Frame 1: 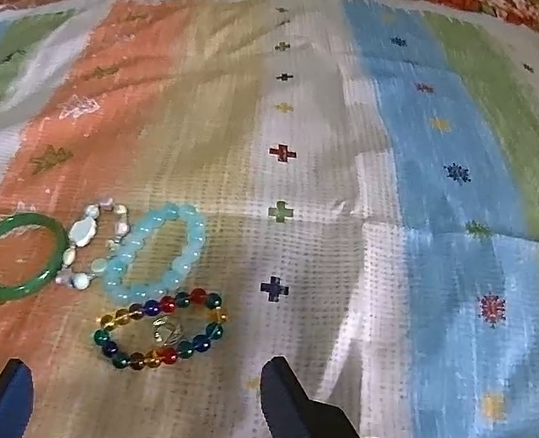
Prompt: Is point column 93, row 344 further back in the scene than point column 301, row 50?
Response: Nope

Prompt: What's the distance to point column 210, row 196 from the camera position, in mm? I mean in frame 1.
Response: Approximately 291 millimetres

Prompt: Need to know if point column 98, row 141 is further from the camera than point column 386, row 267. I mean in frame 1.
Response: Yep

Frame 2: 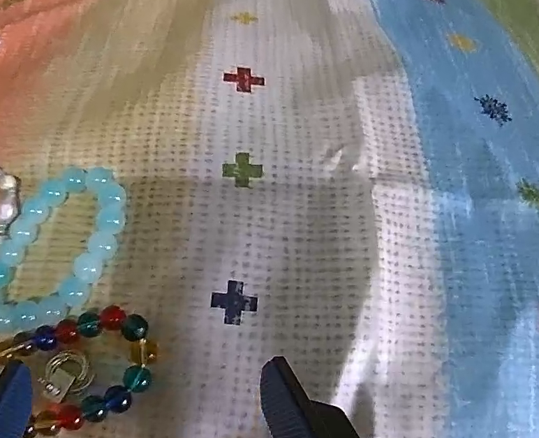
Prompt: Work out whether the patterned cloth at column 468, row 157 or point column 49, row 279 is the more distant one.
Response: The patterned cloth at column 468, row 157

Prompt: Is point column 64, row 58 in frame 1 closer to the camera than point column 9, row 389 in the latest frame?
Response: Nope

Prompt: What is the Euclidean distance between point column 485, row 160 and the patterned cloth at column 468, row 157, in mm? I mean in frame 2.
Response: Approximately 10 millimetres

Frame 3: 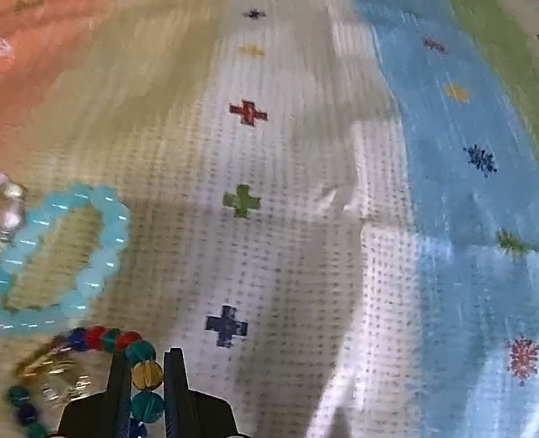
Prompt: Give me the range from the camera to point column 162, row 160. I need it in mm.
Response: Approximately 198 millimetres

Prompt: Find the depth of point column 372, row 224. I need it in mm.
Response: Approximately 192 millimetres

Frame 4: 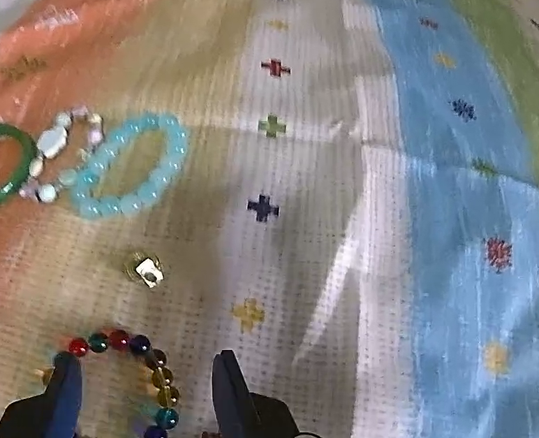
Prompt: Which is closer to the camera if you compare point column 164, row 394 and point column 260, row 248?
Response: Point column 164, row 394

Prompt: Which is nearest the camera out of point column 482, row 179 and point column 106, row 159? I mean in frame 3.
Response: Point column 106, row 159

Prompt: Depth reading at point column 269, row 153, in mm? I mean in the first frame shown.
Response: Approximately 320 millimetres

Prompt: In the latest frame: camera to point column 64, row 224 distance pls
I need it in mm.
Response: Approximately 206 millimetres

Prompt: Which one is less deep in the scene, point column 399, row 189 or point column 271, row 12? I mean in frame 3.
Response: Point column 399, row 189

